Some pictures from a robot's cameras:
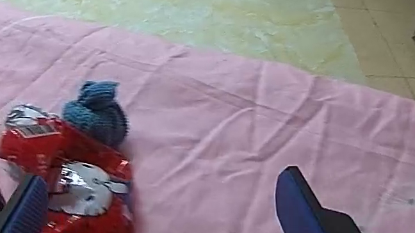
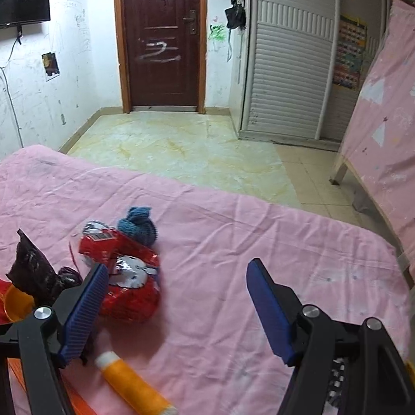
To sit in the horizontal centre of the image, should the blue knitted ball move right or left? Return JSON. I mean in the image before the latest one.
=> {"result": "right"}
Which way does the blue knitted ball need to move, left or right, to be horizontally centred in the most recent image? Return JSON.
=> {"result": "right"}
